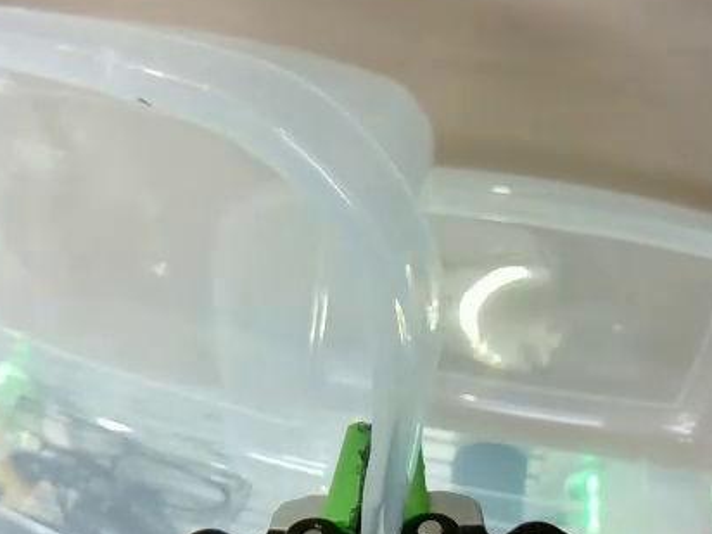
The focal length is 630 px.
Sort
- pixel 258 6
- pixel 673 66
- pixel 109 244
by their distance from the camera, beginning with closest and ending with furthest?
pixel 673 66 < pixel 258 6 < pixel 109 244

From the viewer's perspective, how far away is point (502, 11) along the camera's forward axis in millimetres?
302

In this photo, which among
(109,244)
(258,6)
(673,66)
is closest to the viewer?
(673,66)

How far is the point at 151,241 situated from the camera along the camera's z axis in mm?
353

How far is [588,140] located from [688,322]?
0.135m

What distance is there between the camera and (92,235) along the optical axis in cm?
36.0

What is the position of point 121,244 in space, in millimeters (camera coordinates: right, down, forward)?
(-139, -15, 357)

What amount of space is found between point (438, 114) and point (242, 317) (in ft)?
0.520

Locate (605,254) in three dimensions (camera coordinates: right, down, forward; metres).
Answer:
(0.146, -0.009, 0.348)

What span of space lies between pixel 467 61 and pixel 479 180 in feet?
0.220

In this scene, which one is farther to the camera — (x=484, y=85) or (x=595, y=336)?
(x=595, y=336)

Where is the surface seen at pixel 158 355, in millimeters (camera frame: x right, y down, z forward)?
(-126, 55, 383)

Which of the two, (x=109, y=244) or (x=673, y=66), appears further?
(x=109, y=244)

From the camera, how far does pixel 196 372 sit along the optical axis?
38.1 centimetres

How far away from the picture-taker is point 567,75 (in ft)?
1.014

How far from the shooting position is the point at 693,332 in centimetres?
35.7

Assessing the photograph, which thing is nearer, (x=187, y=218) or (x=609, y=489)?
(x=187, y=218)

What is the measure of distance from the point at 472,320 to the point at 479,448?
108mm

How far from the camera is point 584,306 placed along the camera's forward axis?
1.202ft

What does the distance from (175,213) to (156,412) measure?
0.432 ft

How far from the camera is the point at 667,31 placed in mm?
285

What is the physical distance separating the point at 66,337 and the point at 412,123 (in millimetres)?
264

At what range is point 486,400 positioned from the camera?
413 mm
